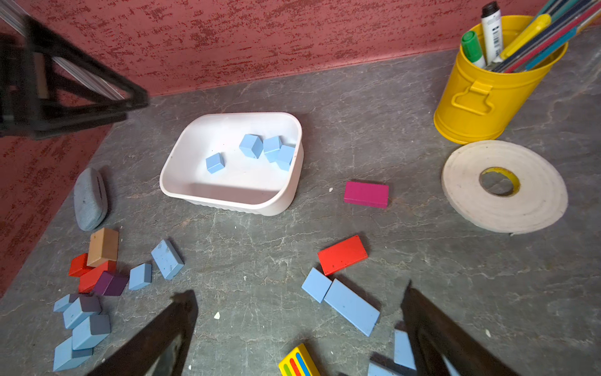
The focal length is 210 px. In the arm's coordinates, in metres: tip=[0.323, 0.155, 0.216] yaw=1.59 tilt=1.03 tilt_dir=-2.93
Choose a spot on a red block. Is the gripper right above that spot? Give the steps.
Red block: at (345, 253)
Going straight down, the gripper lands at: (344, 315)
Gap right in the image ≈ 0.008 m
Gap up in the image ≈ 0.066 m
Image right, in the arm's axes = (cos(yaw), sin(yaw)) = (cos(1.59), sin(1.59)) = (-0.019, 1.000)
Image up, in the arm's axes = (-sin(yaw), cos(yaw)) = (-1.000, -0.019)
Move = gap right × image right + gap up × image up = 0.008 × (-0.019, 1.000) + 0.066 × (-1.000, -0.019) = (-0.066, 0.007) m
Target = tip + move = (0.323, 0.155) + (-0.066, 0.007) = (0.257, 0.162) m
Length of the move = √((-0.066)² + 0.007²) = 0.066 m
Lined up (within 0.02 m)? 0.066 ≥ 0.02, so no
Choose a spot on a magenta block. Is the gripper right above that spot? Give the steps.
Magenta block: at (362, 193)
Going straight down, the gripper lands at: (344, 315)
Gap right in the image ≈ 0.041 m
Gap up in the image ≈ 0.144 m
Image right, in the arm's axes = (cos(yaw), sin(yaw)) = (cos(1.59), sin(1.59)) = (-0.019, 1.000)
Image up, in the arm's axes = (-sin(yaw), cos(yaw)) = (-1.000, -0.019)
Move = gap right × image right + gap up × image up = 0.041 × (-0.019, 1.000) + 0.144 × (-1.000, -0.019) = (-0.145, 0.038) m
Target = tip + move = (0.323, 0.155) + (-0.145, 0.038) = (0.178, 0.193) m
Length of the move = √((-0.145)² + 0.038²) = 0.150 m
Lined up (within 0.02 m)? 0.150 ≥ 0.02, so no
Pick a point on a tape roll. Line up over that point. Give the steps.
Tape roll: at (522, 212)
Going straight down, the gripper lands at: (344, 315)
Gap right in the image ≈ 0.219 m
Gap up in the image ≈ 0.101 m
Image right, in the arm's axes = (cos(yaw), sin(yaw)) = (cos(1.59), sin(1.59)) = (-0.019, 1.000)
Image up, in the arm's axes = (-sin(yaw), cos(yaw)) = (-1.000, -0.019)
Move = gap right × image right + gap up × image up = 0.219 × (-0.019, 1.000) + 0.101 × (-1.000, -0.019) = (-0.105, 0.217) m
Target = tip + move = (0.323, 0.155) + (-0.105, 0.217) = (0.218, 0.372) m
Length of the move = √((-0.105)² + 0.217²) = 0.241 m
Lined up before moving (within 0.02 m)? 0.241 ≥ 0.02, so no
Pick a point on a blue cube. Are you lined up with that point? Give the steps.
Blue cube: at (251, 145)
Going straight down, the gripper lands at: (344, 315)
Gap right in the image ≈ -0.138 m
Gap up in the image ≈ 0.250 m
Image right, in the arm's axes = (cos(yaw), sin(yaw)) = (cos(1.59), sin(1.59)) = (-0.019, 1.000)
Image up, in the arm's axes = (-sin(yaw), cos(yaw)) = (-1.000, -0.019)
Move = gap right × image right + gap up × image up = -0.138 × (-0.019, 1.000) + 0.250 × (-1.000, -0.019) = (-0.247, -0.143) m
Target = tip + move = (0.323, 0.155) + (-0.247, -0.143) = (0.076, 0.012) m
Length of the move = √((-0.247)² + (-0.143)²) = 0.285 m
Lined up (within 0.02 m)? 0.285 ≥ 0.02, so no
